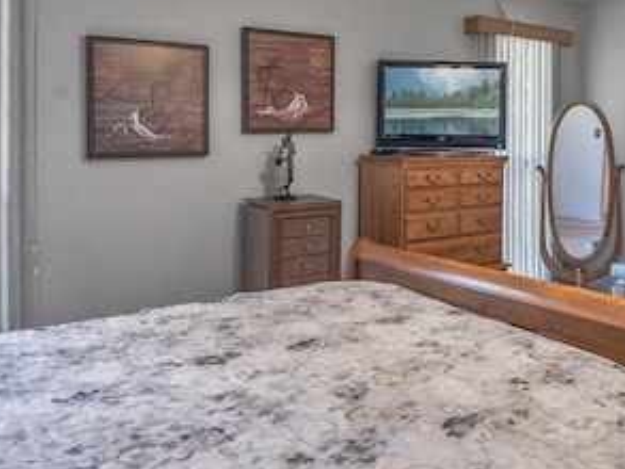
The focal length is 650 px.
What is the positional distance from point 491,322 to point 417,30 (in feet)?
8.76

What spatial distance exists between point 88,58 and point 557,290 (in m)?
2.41

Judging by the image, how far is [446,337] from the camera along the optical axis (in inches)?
73.8

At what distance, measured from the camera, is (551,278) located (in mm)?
4771

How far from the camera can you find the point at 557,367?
158cm

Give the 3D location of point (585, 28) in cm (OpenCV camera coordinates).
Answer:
(216, -162, 468)

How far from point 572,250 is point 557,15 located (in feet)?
5.97

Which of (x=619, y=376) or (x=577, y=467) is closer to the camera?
(x=577, y=467)

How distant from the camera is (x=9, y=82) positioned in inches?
119

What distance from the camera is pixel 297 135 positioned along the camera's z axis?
381 centimetres

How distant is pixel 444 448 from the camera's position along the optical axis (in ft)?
4.06

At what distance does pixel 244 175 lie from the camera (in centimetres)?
369

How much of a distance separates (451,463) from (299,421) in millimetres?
353

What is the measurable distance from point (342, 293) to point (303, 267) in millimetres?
1109

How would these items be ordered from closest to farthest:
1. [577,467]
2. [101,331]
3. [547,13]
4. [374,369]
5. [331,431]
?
[577,467], [331,431], [374,369], [101,331], [547,13]

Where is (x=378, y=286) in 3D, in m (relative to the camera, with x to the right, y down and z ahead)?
(0.26, 0.19, 2.46)

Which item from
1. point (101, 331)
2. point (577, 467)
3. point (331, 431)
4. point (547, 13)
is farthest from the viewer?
point (547, 13)

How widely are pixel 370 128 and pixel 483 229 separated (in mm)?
968

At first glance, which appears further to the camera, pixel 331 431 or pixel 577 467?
pixel 331 431

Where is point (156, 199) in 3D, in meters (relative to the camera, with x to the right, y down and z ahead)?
(-0.75, -0.19, 3.47)

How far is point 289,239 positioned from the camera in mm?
3440

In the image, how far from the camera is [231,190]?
12.0 ft

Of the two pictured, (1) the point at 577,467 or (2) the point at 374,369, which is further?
(2) the point at 374,369
